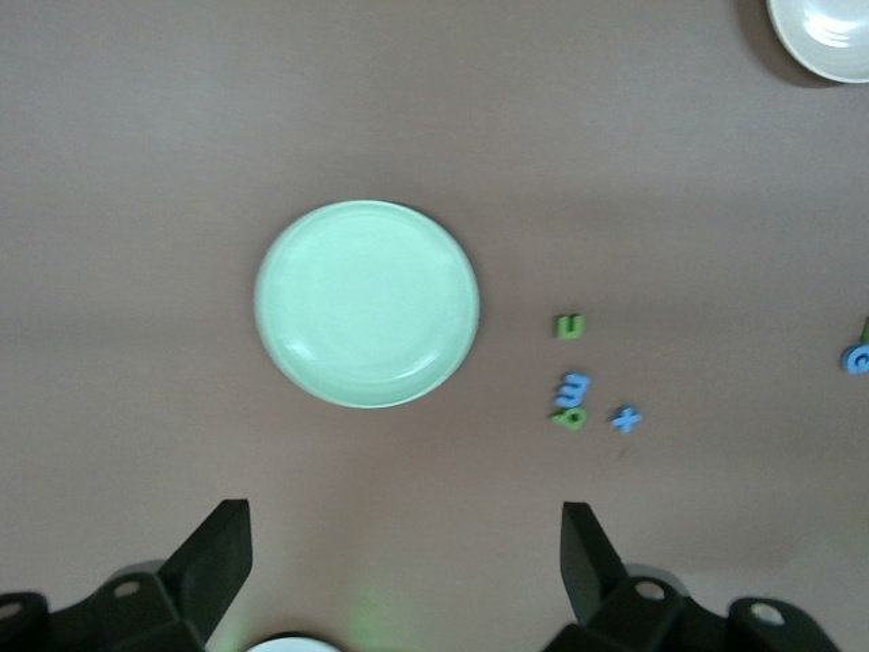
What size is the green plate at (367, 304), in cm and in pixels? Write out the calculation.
Actual size ≈ 20.6 cm
Edges: (254, 304), (479, 304)
Apparent size = 479 - 254 = 225 px
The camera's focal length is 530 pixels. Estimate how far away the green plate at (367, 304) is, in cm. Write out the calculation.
Depth = focal length × actual size / apparent size = 530 × 20.6 / 225 = 48.5 cm
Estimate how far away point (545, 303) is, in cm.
52.6
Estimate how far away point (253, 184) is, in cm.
47.2
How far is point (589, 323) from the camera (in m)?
0.54
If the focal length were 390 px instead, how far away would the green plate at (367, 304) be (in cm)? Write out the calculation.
Depth = focal length × actual size / apparent size = 390 × 20.6 / 225 = 35.7 cm
